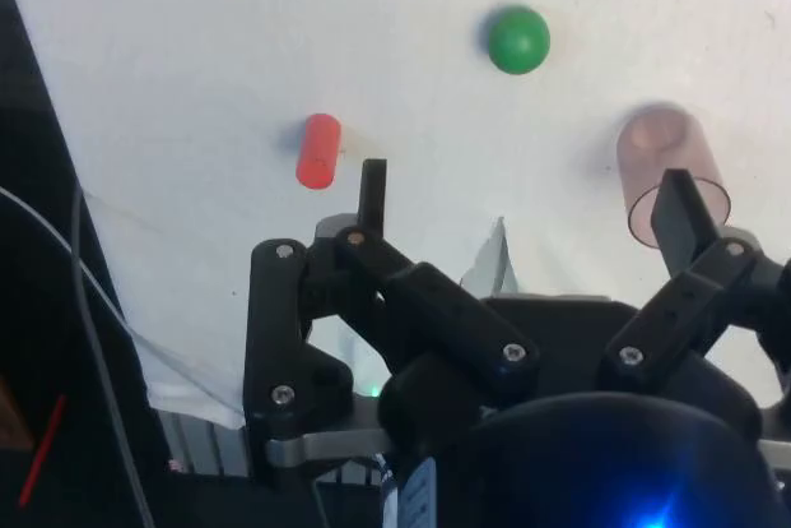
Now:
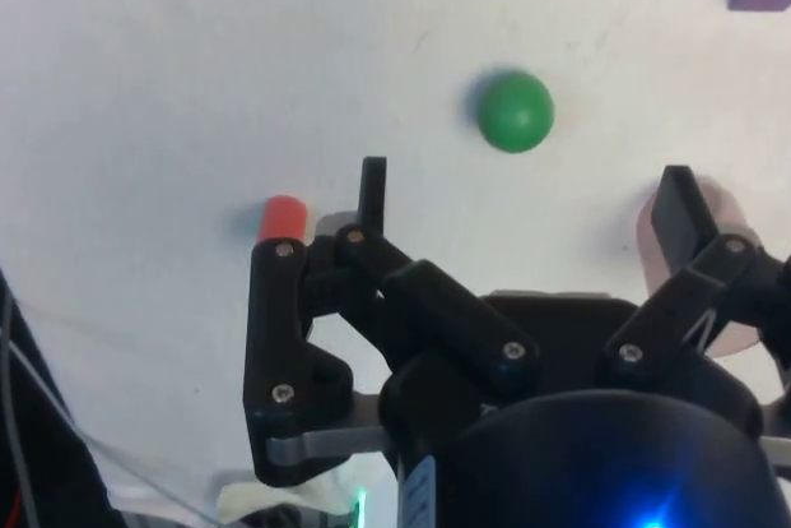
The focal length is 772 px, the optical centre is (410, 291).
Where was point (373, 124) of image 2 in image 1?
[400, 50]
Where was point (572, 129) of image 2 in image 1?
[565, 59]
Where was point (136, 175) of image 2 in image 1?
[199, 91]
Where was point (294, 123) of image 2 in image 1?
[334, 48]
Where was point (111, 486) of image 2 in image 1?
[152, 385]
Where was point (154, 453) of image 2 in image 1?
[194, 352]
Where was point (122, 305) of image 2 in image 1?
[178, 210]
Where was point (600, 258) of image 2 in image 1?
[586, 176]
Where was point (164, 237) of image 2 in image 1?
[218, 148]
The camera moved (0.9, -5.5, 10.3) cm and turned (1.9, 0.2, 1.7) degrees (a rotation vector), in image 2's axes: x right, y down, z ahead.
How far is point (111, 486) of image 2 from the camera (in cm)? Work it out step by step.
Match in image 1: (152, 385)
Lens distortion: small
With the camera's turn undone = (152, 385) rotated by (-1.9, -0.2, -1.7) degrees = (151, 419)
Disparity in y = 419 - 486 = -67 px
Pixels from centre = 419 - 291 = 128 px
Depth = (focal length * move down - pixels from centre * move ahead) / disparity = (772 * (-5.5) - 128 * 10.3) / (-67) = (-4246 - 1318.4) / (-67) = -5564.4 / (-67) = 83.1 cm
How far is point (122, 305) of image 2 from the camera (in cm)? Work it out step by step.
Match in image 1: (178, 210)
Lens distortion: small
With the camera's turn undone = (178, 210) rotated by (-1.9, -0.2, -1.7) degrees = (174, 243)
Disparity in y = 243 - 305 = -62 px
Pixels from centre = 243 - 291 = -48 px
Depth = (focal length * move down - pixels from centre * move ahead) / disparity = (772 * (-5.5) - (-48) * 10.3) / (-62) = (-4246 - (-494.4)) / (-62) = -3751.6 / (-62) = 60.5 cm
